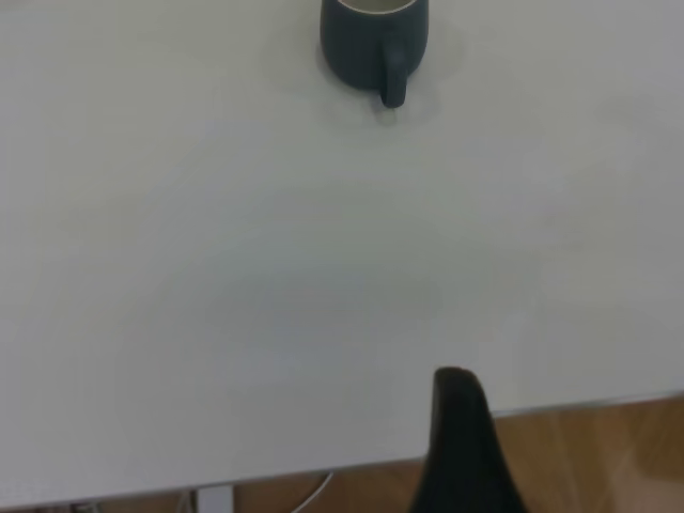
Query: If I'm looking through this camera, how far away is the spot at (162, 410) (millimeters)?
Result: I'd say 432 millimeters.
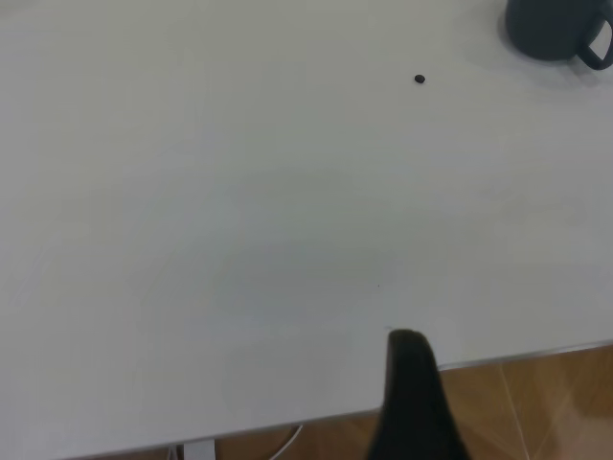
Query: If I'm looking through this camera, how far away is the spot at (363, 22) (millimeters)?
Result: I'd say 578 millimeters.
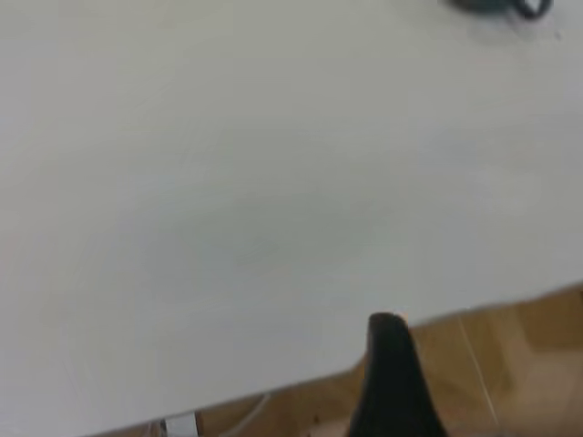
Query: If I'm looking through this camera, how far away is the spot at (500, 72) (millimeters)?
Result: I'd say 513 millimeters.
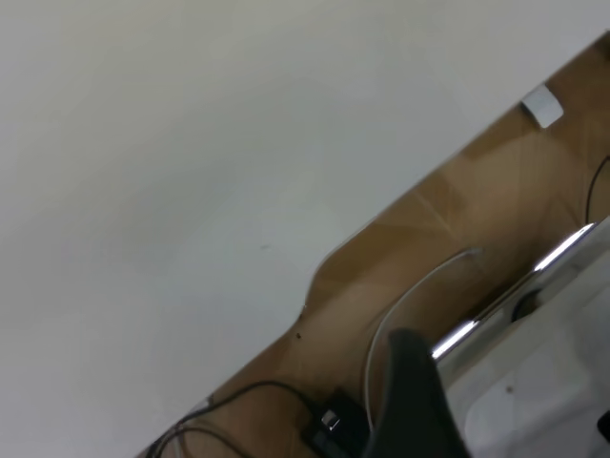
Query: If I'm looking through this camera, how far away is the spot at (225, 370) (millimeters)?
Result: I'd say 406 millimeters.
